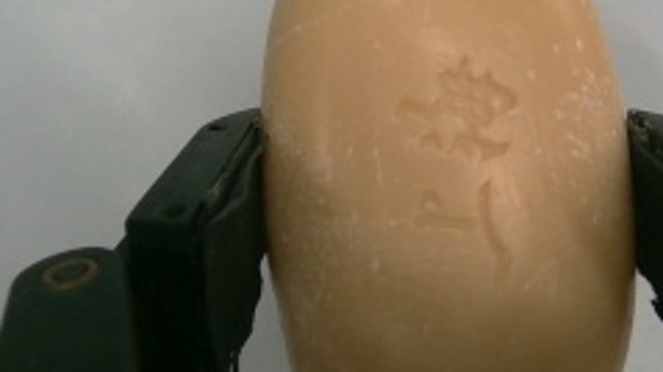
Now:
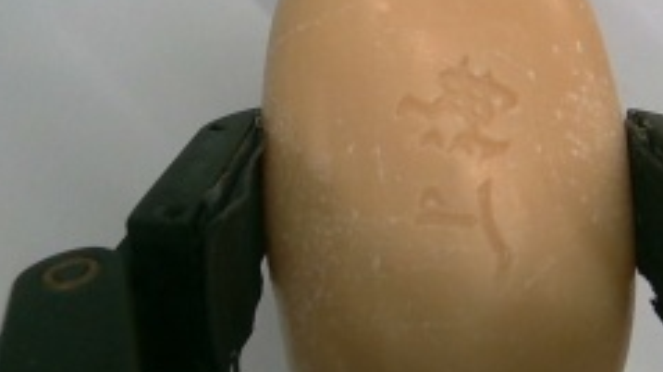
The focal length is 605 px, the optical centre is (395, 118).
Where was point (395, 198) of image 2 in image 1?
moved
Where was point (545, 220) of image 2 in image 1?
moved
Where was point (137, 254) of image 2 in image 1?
on the gripper
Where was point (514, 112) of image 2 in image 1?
moved
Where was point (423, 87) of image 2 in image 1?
moved
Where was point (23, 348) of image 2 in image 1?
on the gripper
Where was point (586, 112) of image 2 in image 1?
moved
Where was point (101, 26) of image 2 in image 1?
out of view
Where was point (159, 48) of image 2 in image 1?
out of view
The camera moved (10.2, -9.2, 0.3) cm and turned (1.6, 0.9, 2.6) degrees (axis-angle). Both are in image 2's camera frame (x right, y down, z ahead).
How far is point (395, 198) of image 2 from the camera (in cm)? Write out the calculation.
Same point in image 1: it moved, so can't triangulate
Estimated depth ≈ 7.6 cm
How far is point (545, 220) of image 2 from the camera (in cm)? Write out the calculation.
Same point in image 1: it moved, so can't triangulate
Estimated depth ≈ 7.7 cm
